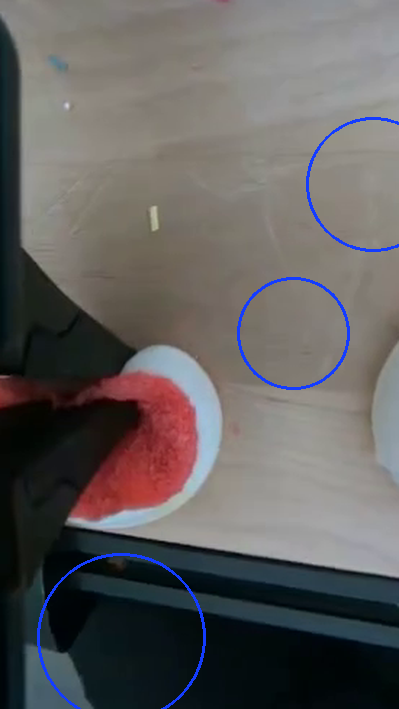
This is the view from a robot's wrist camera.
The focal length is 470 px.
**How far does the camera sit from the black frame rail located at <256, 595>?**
approximately 11.1 cm

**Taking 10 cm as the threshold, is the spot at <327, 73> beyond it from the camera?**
no

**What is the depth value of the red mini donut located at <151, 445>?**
approximately 9.9 cm

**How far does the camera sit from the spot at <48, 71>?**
approximately 9.1 cm

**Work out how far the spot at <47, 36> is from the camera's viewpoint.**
approximately 9.0 cm

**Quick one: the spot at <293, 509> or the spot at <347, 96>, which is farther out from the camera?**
the spot at <293, 509>

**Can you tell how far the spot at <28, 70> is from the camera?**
approximately 9.3 cm

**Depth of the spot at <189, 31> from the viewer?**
approximately 8.2 cm

